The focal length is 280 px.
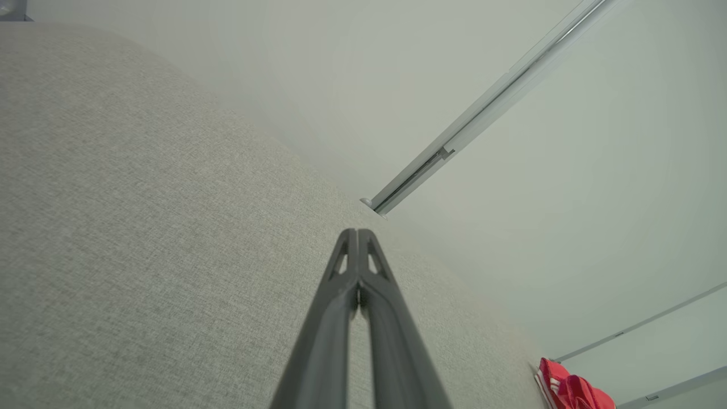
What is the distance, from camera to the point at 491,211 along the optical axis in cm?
81.2

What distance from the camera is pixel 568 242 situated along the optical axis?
853 mm

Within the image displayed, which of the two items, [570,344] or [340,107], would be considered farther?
[570,344]

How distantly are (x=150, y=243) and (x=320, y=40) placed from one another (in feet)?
1.949

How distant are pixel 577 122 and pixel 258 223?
30.77 inches

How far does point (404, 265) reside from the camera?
41.7 centimetres

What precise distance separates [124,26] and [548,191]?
113.9 cm

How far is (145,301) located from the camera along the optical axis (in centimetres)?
16.4

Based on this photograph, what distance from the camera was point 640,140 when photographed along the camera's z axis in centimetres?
68.0

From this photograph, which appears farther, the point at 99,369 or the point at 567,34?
the point at 567,34

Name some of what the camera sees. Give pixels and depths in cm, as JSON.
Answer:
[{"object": "garment", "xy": [570, 389], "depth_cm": 43.3}]

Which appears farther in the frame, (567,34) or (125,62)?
(567,34)

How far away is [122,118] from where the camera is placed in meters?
0.240

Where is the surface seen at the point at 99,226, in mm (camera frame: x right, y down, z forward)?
(-170, 6, 171)

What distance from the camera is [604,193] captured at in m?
0.762

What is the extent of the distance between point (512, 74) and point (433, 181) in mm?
310

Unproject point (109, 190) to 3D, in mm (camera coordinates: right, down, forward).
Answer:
(-181, -19, 190)

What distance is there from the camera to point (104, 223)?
0.573ft
